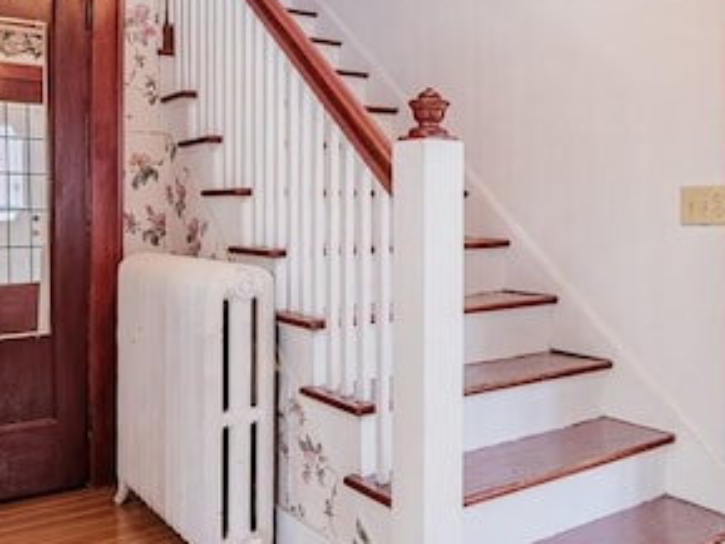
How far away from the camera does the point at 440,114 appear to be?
1785 millimetres

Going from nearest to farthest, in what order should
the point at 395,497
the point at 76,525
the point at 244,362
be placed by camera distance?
the point at 395,497 < the point at 244,362 < the point at 76,525

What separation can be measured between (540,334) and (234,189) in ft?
3.80

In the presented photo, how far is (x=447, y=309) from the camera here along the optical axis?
1.82 m

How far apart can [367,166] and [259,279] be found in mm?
501

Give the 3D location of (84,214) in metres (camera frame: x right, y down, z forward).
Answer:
(-1.04, -0.23, 3.01)

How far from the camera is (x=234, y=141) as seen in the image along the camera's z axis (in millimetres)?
2668

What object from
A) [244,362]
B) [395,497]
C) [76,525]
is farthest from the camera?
[76,525]

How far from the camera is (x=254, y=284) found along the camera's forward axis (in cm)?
227

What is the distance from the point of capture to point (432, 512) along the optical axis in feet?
6.07

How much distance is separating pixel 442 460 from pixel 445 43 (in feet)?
6.33

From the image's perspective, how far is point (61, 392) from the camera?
3051mm

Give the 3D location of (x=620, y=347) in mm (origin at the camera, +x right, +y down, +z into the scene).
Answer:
(829, 234, 2566)

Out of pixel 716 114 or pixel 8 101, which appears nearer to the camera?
pixel 716 114

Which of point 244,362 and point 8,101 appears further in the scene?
point 8,101

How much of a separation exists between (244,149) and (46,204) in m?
0.86

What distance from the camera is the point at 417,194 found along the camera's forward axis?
1.78m

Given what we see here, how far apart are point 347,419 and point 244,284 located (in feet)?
1.54

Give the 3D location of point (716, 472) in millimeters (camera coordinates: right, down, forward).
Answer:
(1017, 568, 2326)

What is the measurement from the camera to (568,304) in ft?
8.97

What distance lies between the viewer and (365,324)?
211 cm

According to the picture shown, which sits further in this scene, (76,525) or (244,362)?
(76,525)

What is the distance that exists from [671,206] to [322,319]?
1.10 meters
